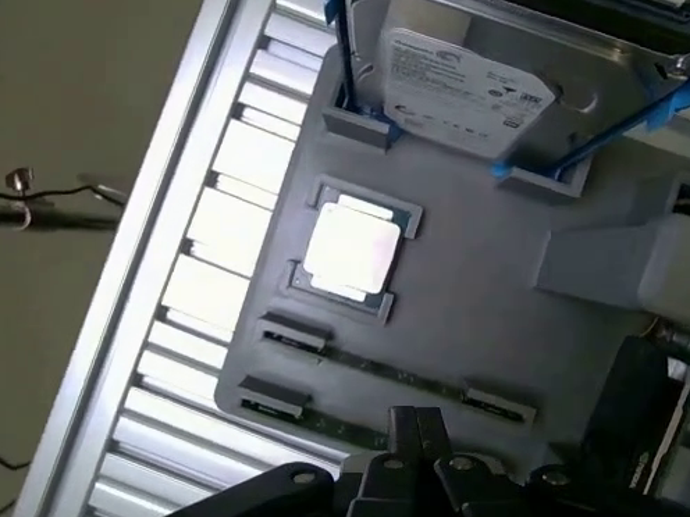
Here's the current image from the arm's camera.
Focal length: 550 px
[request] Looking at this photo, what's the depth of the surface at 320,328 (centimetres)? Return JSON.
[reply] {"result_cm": 29.0}
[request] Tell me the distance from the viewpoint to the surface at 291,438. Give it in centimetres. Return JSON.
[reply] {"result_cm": 30.4}
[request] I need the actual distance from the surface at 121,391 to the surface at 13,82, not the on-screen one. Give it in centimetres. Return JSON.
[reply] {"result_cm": 113.9}
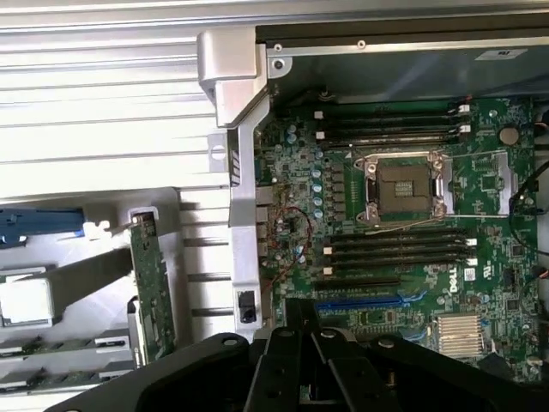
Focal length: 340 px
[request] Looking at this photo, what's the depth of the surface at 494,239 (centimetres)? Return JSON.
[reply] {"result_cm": 35.6}
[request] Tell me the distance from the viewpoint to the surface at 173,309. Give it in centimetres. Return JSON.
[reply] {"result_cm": 36.7}
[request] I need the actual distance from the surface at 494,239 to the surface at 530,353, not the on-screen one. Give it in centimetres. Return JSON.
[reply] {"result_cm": 12.9}
